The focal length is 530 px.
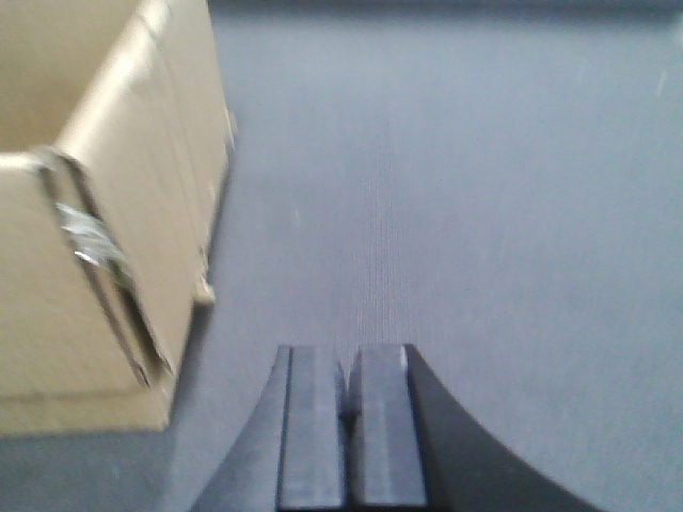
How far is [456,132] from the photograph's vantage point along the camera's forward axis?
593 mm

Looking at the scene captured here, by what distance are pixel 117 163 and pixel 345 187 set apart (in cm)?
29.5

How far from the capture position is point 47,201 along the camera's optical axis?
20.5cm

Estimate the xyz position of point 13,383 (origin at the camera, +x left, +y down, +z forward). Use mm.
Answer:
(173, 77, 279)

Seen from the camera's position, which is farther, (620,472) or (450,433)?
(620,472)

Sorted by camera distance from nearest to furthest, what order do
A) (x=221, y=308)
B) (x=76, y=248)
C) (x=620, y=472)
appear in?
1. (x=76, y=248)
2. (x=620, y=472)
3. (x=221, y=308)

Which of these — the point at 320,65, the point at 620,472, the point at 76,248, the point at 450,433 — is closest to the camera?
the point at 450,433

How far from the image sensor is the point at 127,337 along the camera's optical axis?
0.270 metres

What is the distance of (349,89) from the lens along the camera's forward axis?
26.55 inches

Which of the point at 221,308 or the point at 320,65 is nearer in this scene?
the point at 221,308

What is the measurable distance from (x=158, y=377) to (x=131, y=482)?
0.060 m

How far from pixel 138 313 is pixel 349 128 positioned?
0.380m

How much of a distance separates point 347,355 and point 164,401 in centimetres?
12.0

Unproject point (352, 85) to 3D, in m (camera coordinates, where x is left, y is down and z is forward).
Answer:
(-0.014, -0.197, 0.682)

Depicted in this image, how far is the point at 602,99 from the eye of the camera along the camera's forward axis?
64.6 cm

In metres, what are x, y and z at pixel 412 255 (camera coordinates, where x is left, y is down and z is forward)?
(-0.059, 0.015, 0.442)

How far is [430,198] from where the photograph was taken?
501 millimetres

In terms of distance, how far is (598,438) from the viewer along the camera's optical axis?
32.2 cm

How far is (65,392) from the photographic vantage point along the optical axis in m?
0.288

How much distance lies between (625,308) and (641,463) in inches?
4.89

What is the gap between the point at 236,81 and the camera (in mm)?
691

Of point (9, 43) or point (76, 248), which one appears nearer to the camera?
point (76, 248)
